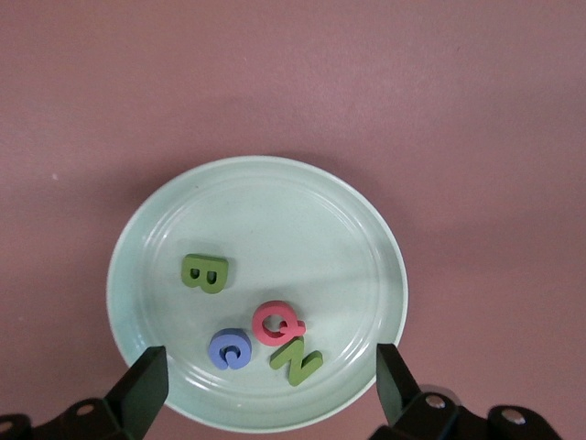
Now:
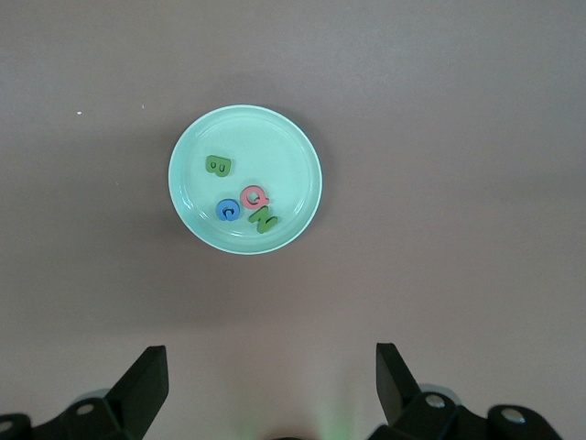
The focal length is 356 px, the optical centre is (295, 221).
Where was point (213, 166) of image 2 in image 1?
[196, 275]
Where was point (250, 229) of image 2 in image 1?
[273, 379]
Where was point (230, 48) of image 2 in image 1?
[210, 52]
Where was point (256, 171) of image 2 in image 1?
[278, 276]
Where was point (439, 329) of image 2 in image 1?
out of view
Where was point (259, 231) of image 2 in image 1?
[291, 381]
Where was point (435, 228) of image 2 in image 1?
out of view
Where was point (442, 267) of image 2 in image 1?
out of view
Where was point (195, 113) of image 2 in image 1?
[154, 179]
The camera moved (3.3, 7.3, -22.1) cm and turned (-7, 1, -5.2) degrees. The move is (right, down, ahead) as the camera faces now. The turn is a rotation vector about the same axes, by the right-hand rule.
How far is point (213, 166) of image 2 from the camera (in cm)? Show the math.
Same point in image 1: (196, 275)
Lens distortion: small
With the camera's turn undone = (196, 275) rotated by (7, -1, 5.2) degrees = (188, 222)
Parallax in y = 222 − 166 = 56 px
Pixels from centre = 222 − 221 = 1 px
Depth = (focal length × move down − pixels from centre × move ahead) ÷ parallax = (356 × 7.3 − 1 × (-22.1)) ÷ 56 = (2598.8 − (-22.1)) ÷ 56 = 2620.9 ÷ 56 = 46.8 cm
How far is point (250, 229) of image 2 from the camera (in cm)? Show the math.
Same point in image 1: (273, 379)
Lens distortion: small
With the camera's turn undone = (273, 379) rotated by (7, -1, 5.2) degrees = (256, 327)
Parallax in y = 327 − 229 = 98 px
Pixels from centre = 327 − 221 = 106 px
Depth = (focal length × move down − pixels from centre × move ahead) ÷ parallax = (356 × 7.3 − 106 × (-22.1)) ÷ 98 = (2598.8 − (-2342.6)) ÷ 98 = 4941.4 ÷ 98 = 50.4 cm
